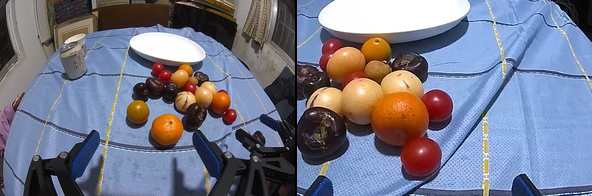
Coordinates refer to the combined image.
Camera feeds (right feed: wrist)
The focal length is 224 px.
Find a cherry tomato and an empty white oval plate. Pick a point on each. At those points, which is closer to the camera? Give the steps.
Cherry tomato: pixel (420, 156), depth ~ 15.6 cm
Empty white oval plate: pixel (394, 11), depth ~ 38.4 cm
Compare the depths: 15.6 < 38.4
Closer to the camera: cherry tomato
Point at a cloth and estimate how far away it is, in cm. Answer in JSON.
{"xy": [476, 114], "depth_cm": 20.1}
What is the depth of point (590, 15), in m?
1.02
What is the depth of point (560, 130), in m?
0.20
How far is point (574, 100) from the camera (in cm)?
22.4
